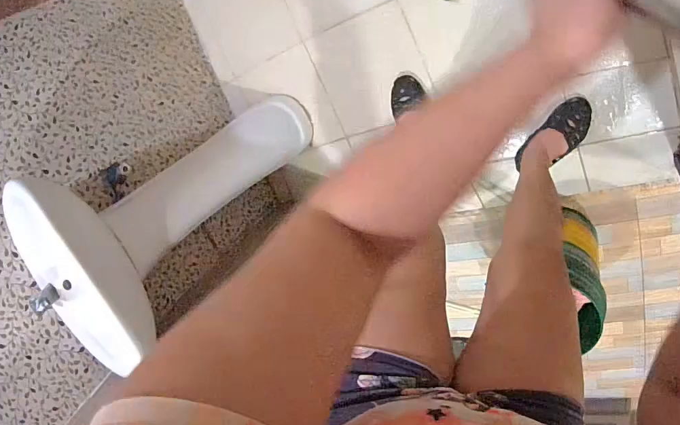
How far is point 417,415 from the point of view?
0.756 ft

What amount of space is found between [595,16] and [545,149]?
2.201ft

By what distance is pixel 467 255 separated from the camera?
1.292 m

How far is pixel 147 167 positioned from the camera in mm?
1110

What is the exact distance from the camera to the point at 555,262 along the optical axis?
544 millimetres

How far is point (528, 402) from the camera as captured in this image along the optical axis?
0.415 m

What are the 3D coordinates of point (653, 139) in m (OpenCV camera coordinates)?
(0.719, -0.169, 0.757)

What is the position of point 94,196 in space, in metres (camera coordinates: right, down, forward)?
(-0.656, -0.038, 0.965)

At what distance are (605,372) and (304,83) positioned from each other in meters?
1.461

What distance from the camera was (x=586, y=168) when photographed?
895 millimetres

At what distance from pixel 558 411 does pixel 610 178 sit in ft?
2.368

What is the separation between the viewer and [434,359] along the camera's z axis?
1.630ft

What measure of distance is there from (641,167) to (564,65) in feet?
2.645

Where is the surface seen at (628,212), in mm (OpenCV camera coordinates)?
(762, 5, 917)

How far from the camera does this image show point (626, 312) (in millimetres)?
1102

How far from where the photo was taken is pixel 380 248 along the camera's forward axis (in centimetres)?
26.4
